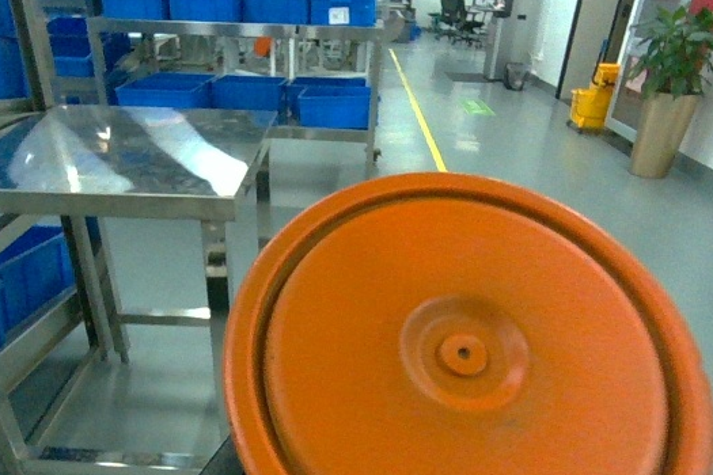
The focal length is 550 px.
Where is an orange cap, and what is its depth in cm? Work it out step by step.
Position in the image: (490, 346)
Edges: (233, 434), (687, 334)
Apparent size = √((687 - 233)² + (434 - 334)²) = 465 px
Physical size ≈ 5.5 cm
Depth = focal length × physical size / apparent size = 550 × 5.5 / 465 = 6.5 cm
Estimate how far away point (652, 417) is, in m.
0.06
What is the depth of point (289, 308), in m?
0.07
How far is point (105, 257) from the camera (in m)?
1.50
